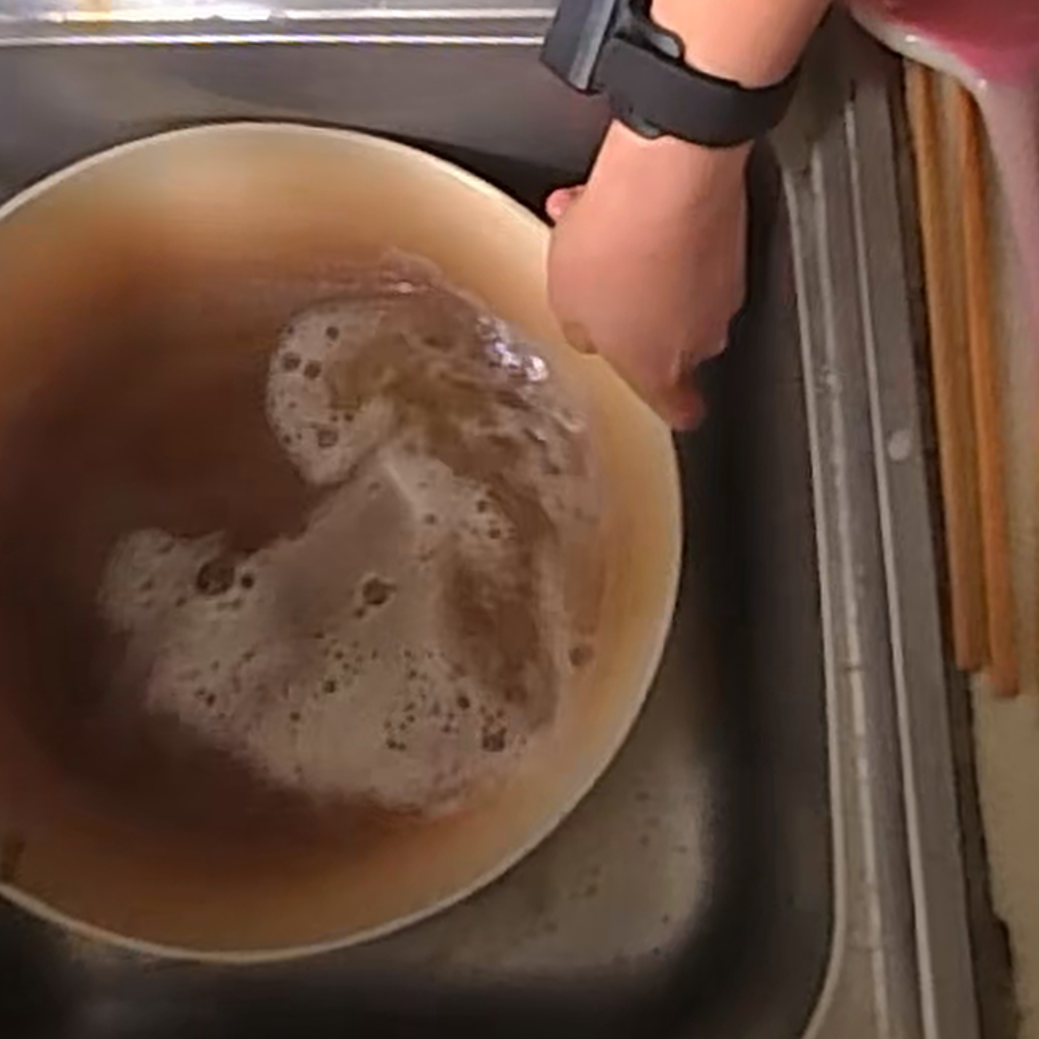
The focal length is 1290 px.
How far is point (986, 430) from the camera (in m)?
0.411
